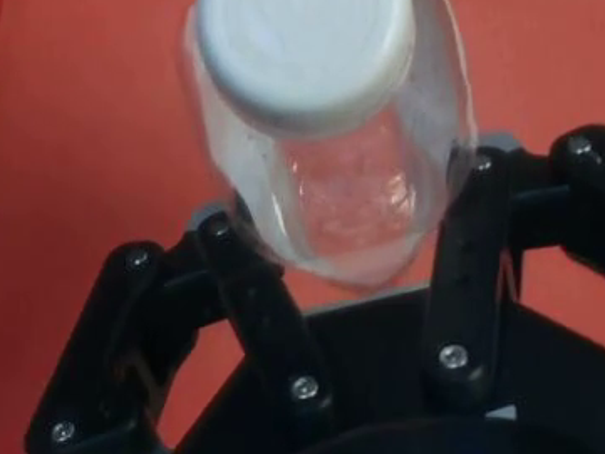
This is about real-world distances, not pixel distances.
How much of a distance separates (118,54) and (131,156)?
4.1 centimetres

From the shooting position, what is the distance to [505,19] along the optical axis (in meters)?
0.456

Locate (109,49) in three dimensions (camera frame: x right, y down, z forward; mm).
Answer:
(-77, -71, 409)

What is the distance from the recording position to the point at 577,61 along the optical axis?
0.466 m

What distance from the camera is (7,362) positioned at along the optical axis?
39.4cm

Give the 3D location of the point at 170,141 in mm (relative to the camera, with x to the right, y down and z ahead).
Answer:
(-54, -35, 414)

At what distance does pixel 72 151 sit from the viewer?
40.3 centimetres

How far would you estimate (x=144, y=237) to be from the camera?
41.1 cm

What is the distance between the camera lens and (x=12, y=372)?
1.293 feet

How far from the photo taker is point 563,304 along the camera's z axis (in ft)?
1.512

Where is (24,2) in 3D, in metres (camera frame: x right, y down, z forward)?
(-0.109, -0.088, 0.400)

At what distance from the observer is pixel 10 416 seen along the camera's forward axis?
394 mm

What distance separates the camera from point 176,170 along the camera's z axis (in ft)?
1.362
